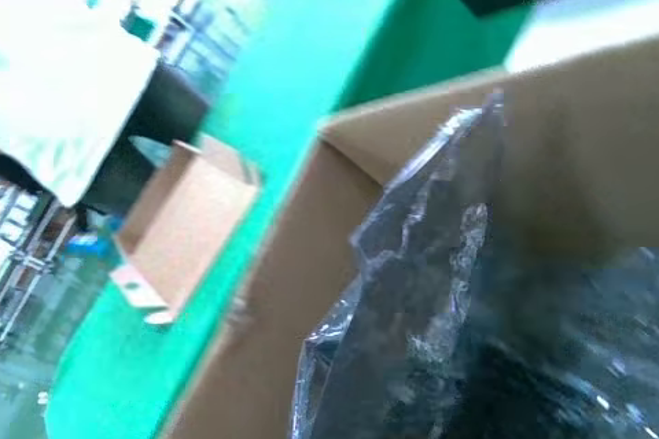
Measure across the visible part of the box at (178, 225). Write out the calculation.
Physical span: about 29.8 cm
Edges: (129, 301), (230, 147)
Span in pixels = sqrt((230 - 129)^2 + (301 - 147)^2) = 184 px
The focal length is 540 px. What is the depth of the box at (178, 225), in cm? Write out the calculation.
Distance from the camera = focal length * physical span / span in pixels = 540 * 29.8 / 184 = 87.5 cm
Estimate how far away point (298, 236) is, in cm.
28.6
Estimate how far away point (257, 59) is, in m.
1.13
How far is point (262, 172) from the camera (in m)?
0.82
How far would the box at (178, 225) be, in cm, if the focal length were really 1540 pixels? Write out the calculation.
Distance from the camera = focal length * physical span / span in pixels = 1540 * 29.8 / 184 = 249.4 cm
